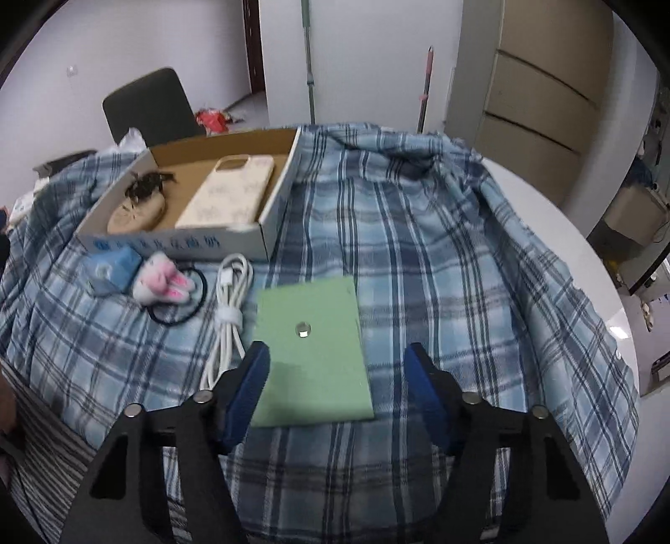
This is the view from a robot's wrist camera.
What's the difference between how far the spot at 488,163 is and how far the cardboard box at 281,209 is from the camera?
12.1 cm
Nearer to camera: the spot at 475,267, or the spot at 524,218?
The spot at 475,267
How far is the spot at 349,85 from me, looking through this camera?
100.2 cm
